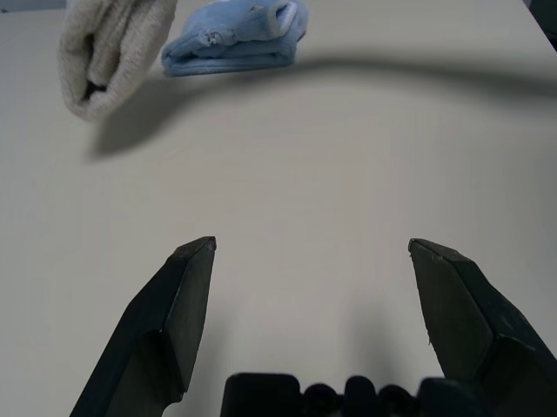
Q: Tell me how far into the scene the point at (170,68) sits, measured from the camera. Answer in inches.
A: 16.9 inches.
Q: What distance separates the point at (414,132) from the camera? Answer in inches.
A: I'd say 11.0 inches.
Q: Let me know the depth of the point at (144,241). Answer in inches.
A: 9.1 inches from the camera.
Q: The point at (120,90) — depth? Answer in inches.
A: 11.1 inches or so.
Q: Distance between the point at (414,132) and the point at (170,68) please
Answer in inches.
A: They're about 12.2 inches apart.
Q: Tell me the distance from the camera to the point at (351,97). Answer in inches.
A: 13.1 inches or so.
